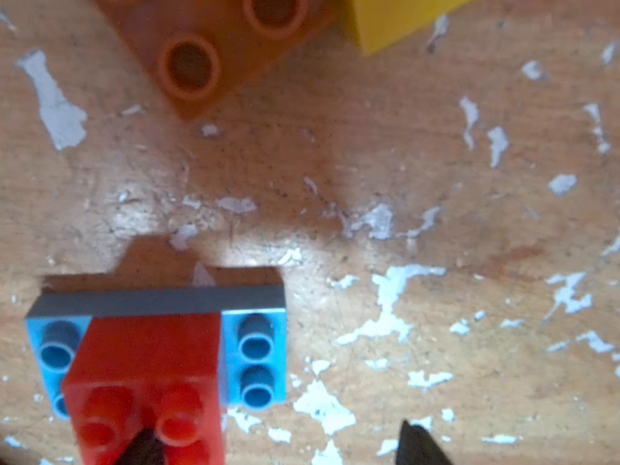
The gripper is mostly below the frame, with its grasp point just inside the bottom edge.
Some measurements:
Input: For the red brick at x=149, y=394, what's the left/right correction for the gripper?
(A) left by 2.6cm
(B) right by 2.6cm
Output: (A)
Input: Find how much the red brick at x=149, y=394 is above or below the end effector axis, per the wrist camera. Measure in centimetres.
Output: Up by 1.4cm
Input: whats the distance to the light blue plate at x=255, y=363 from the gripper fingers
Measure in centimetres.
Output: 1.7cm
